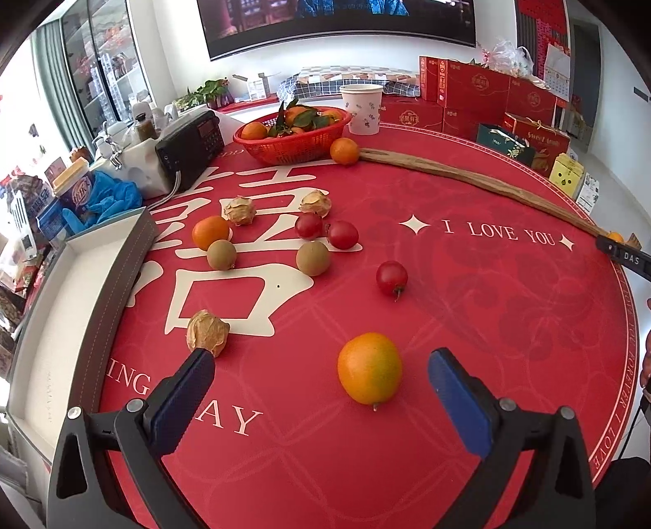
Depth comparison of the red basket at (294,149) and the red tablecloth at (471,310): the farther is the red basket.
Depth comparison of the yellow-orange citrus at (370,368) and the scattered tomatoes at (391,278): the farther is the scattered tomatoes.
Depth comparison of the spot at pixel (214,101) and the spot at pixel (366,119): the farther is the spot at pixel (214,101).
Depth comparison of the spot at pixel (165,86) and the spot at pixel (417,143): the farther is the spot at pixel (165,86).
Depth comparison of the spot at pixel (160,300) and the spot at pixel (289,121): the farther is the spot at pixel (289,121).
The estimated distance from the spot at pixel (160,300) to the yellow-orange citrus at (370,368) is 0.188 metres.
The distance from the scattered tomatoes at (391,278) to the red tablecloth at (471,310) is 0.064 metres.
